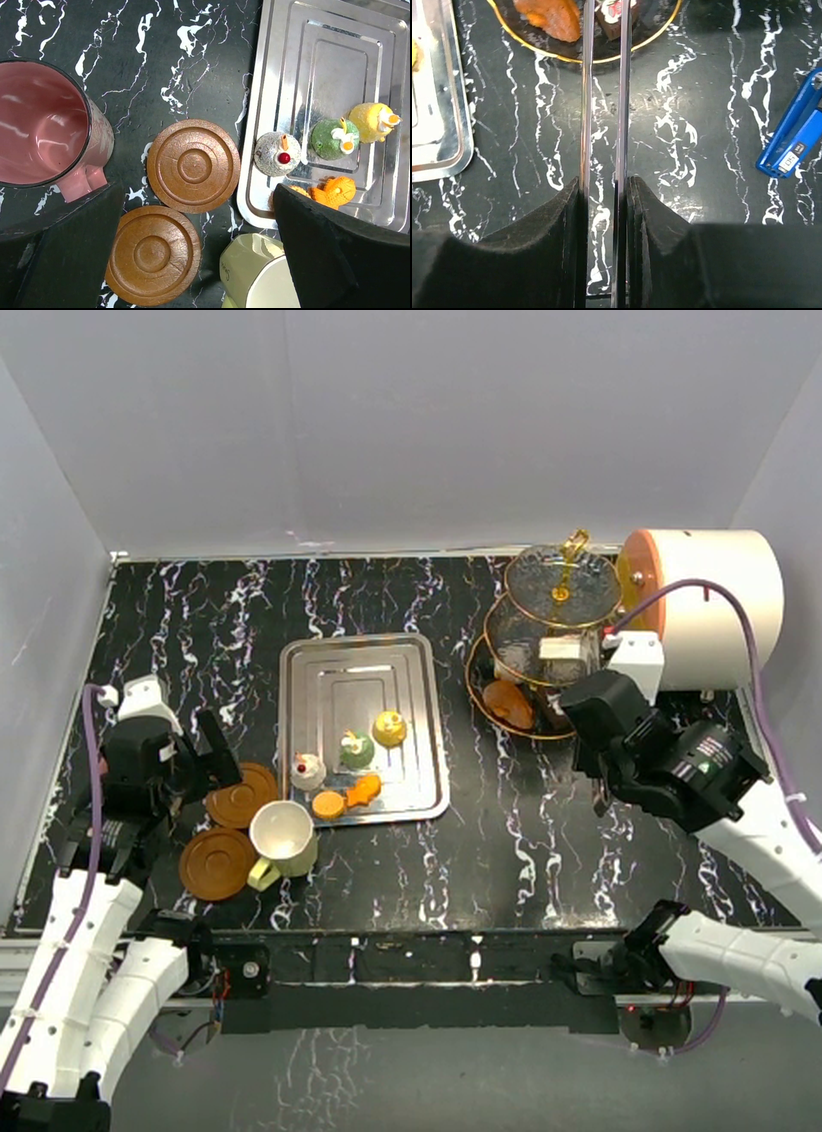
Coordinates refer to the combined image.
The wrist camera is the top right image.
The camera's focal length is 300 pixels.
the brown cake @ column 615, row 9 distance from lens (millimeters): 334
point column 732, row 142 depth value (millimeters): 372
camera depth of the orange cake @ column 547, row 5 (millimeters): 341
closer to camera (point column 484, row 103 vs point column 796, row 305): point column 796, row 305
depth reading for point column 447, row 110 (millimeters): 366
